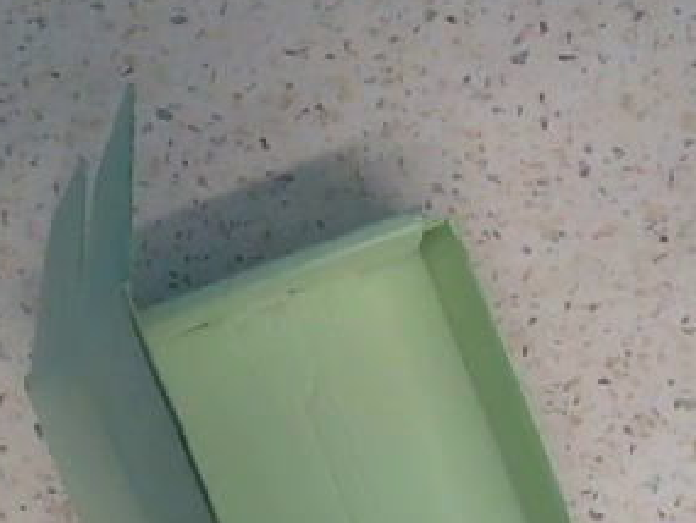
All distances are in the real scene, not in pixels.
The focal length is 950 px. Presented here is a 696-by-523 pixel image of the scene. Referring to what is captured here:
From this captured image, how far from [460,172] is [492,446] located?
2.94 inches

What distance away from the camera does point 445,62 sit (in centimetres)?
26.8

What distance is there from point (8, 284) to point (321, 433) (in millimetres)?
99

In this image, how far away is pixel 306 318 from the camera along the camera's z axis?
0.265 meters

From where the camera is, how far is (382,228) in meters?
0.261

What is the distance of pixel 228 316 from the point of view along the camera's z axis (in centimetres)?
26.5

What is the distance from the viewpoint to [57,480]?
0.262 metres

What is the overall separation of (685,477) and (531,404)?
4.4cm

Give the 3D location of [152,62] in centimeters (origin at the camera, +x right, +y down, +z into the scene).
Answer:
(-5.5, -5.6, 26.7)

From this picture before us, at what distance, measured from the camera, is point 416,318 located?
26.5 centimetres

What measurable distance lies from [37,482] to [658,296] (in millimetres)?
179

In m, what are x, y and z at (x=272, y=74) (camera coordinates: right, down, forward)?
(-0.022, -0.051, 0.267)

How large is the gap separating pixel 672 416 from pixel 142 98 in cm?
16.8

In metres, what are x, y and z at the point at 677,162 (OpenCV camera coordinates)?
(0.086, -0.025, 0.268)

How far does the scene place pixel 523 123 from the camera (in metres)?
0.268

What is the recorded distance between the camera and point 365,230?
262mm

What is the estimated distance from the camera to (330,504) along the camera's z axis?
26.3 centimetres

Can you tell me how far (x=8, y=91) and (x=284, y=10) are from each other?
82mm
